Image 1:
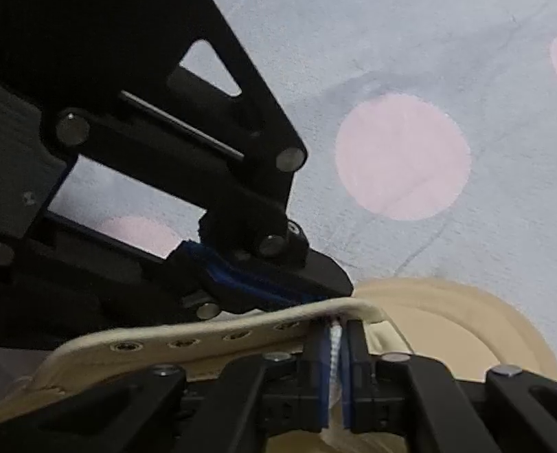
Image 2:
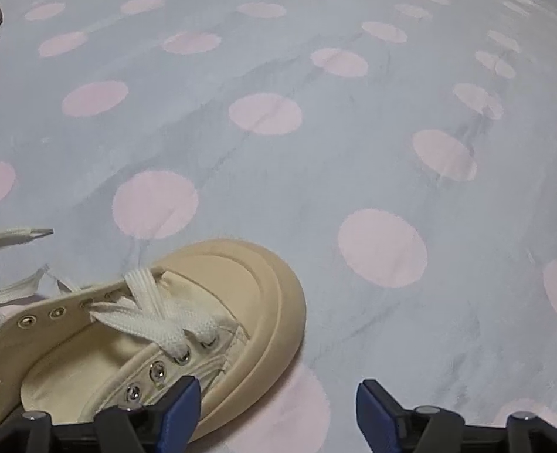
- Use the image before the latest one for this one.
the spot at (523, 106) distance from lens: 251 mm
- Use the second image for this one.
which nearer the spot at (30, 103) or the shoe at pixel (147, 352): the shoe at pixel (147, 352)
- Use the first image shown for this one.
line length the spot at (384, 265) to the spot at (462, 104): 102 mm
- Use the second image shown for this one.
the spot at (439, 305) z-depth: 302 mm
